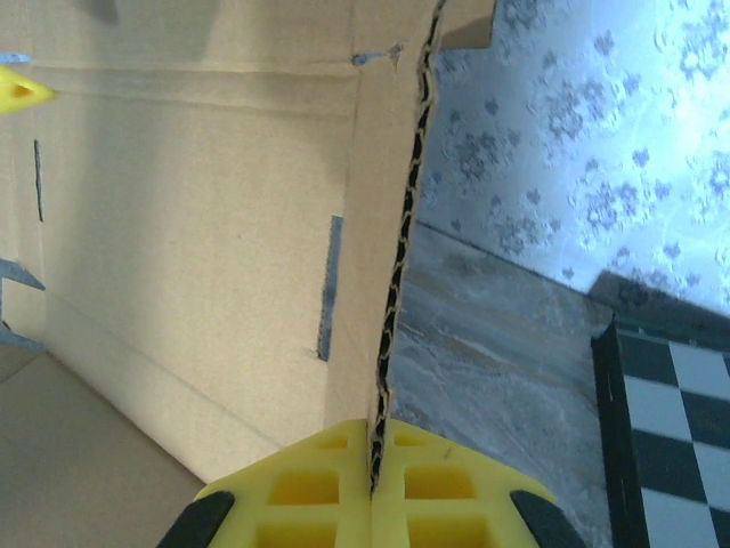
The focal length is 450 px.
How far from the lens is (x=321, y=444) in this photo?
79 millimetres

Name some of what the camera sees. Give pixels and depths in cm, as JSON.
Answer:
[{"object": "checkerboard panel", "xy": [673, 435], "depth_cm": 29.7}]

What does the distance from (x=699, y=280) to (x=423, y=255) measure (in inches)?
9.15

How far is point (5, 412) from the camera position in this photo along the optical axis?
295 mm

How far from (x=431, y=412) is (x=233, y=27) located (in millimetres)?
280

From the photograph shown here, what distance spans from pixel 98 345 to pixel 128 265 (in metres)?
0.08

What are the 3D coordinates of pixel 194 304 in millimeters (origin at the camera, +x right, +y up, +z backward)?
(-87, -15, -224)

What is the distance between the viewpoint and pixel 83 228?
282 millimetres

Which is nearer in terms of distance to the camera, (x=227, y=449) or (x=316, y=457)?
(x=316, y=457)

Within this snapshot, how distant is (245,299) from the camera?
0.20 metres

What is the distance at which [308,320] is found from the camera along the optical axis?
17.7 centimetres

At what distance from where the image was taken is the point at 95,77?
0.25 meters

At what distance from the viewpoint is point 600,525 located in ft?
0.97

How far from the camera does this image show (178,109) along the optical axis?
207 millimetres

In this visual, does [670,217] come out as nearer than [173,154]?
No

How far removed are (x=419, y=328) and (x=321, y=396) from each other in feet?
0.72

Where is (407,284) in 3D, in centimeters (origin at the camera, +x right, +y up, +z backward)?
(3.9, -1.0, -41.8)

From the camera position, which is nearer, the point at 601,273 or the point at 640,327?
the point at 640,327
